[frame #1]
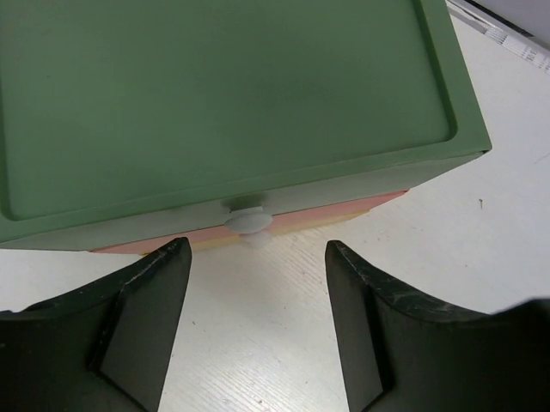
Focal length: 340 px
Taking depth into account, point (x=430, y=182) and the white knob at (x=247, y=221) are two hundred sixty-six millimetres apart.
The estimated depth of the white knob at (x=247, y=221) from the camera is one hundred forty-five millimetres.
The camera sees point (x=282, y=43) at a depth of one hundred twenty-seven millimetres.
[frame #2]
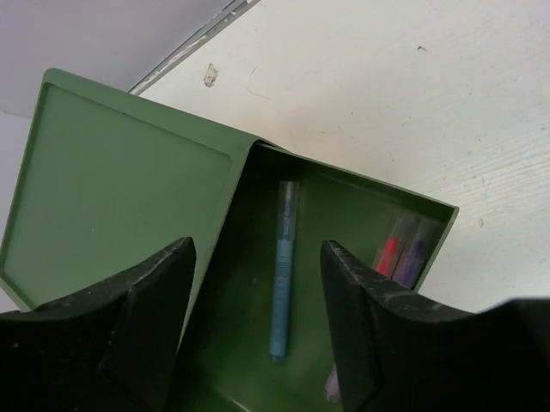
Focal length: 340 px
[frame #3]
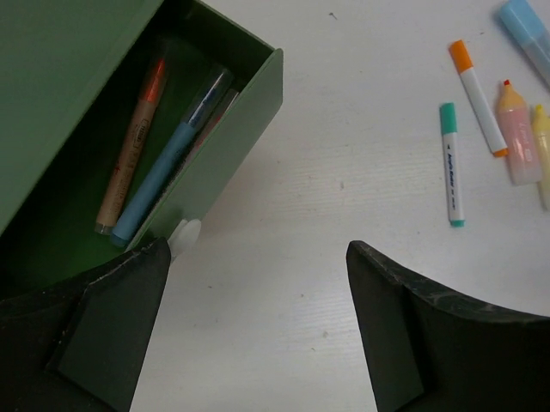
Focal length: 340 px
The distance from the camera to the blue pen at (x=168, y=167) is one hundred ninety-three millimetres.
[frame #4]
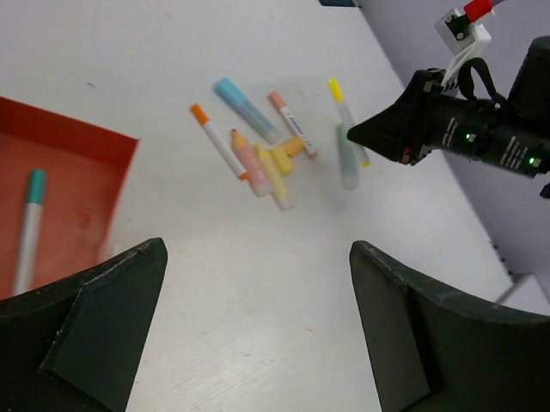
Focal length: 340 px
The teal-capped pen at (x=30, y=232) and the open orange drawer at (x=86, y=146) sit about eighty-three millimetres from each other.
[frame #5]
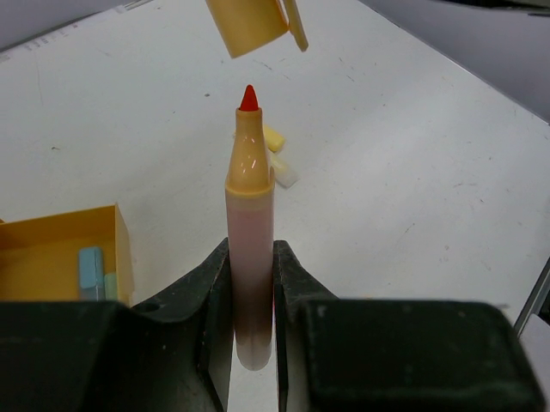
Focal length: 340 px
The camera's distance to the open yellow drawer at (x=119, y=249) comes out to three hundred six millimetres.
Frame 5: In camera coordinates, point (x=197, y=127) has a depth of four hundred forty-eight millimetres.
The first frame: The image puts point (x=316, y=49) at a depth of one hundred twenty-seven millimetres.
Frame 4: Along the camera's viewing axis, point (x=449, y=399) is seventy-one millimetres out.
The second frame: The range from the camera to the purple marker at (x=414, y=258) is one hundred eighty-four millimetres.
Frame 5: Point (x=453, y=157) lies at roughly four hundred eighty-six millimetres from the camera.
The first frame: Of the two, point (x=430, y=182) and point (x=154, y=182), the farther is point (x=430, y=182).
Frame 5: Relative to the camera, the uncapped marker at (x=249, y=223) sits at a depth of ninety-eight millimetres.
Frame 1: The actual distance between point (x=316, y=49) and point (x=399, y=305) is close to ninety-eight millimetres.
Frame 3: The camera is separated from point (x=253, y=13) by three hundred fifty-five millimetres.
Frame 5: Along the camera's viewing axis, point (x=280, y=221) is four hundred two millimetres out.
